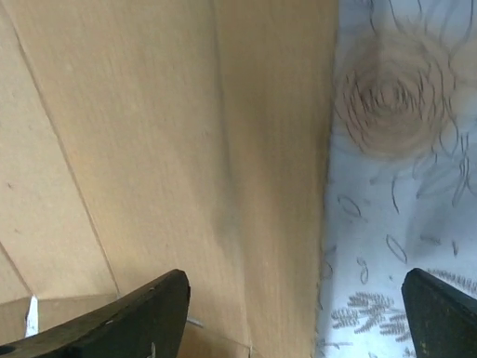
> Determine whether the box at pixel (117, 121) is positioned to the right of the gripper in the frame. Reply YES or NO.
NO
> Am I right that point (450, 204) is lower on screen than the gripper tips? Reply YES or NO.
NO
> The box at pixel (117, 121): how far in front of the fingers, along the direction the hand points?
6.1 cm
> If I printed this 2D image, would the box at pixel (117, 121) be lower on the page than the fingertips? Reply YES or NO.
NO
